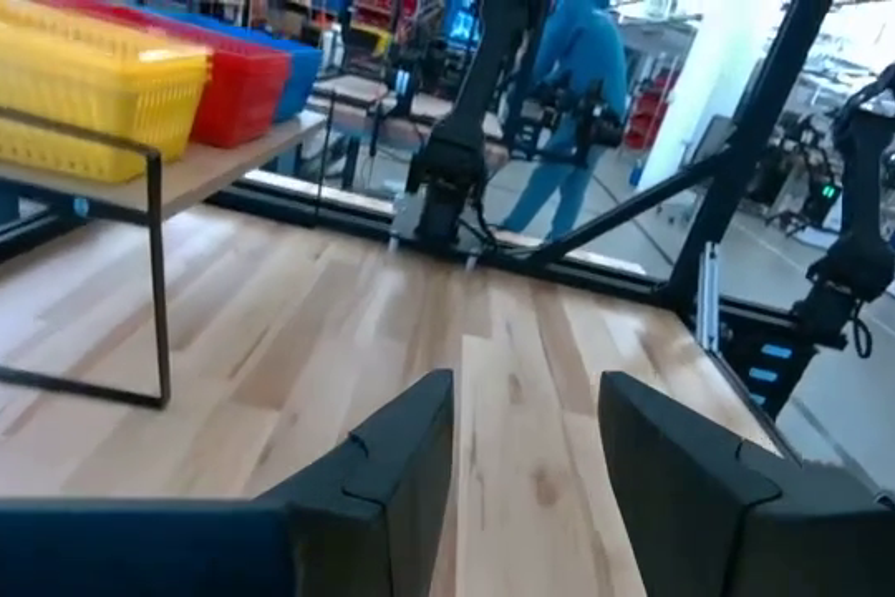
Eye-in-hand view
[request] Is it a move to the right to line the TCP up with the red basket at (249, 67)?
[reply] nope
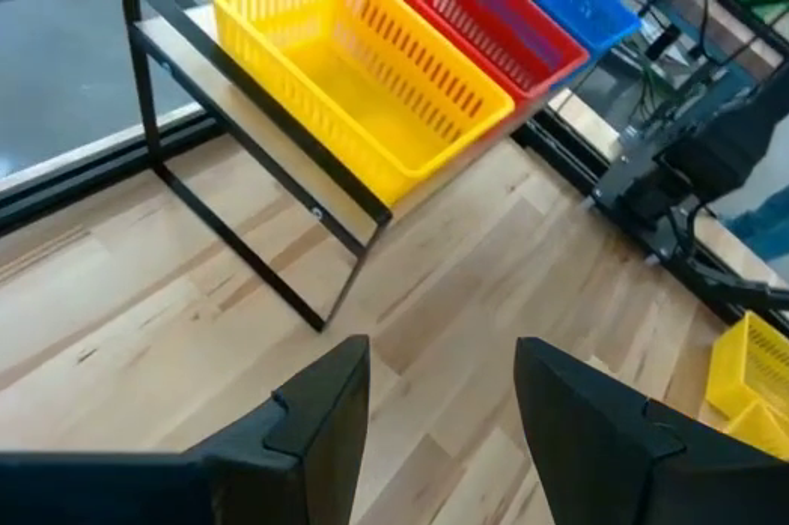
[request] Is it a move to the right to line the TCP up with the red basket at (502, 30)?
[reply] yep
